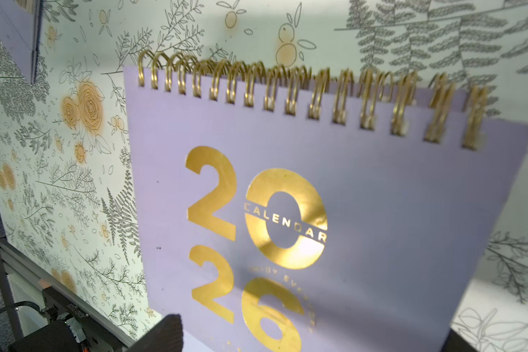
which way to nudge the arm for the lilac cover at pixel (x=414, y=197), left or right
right
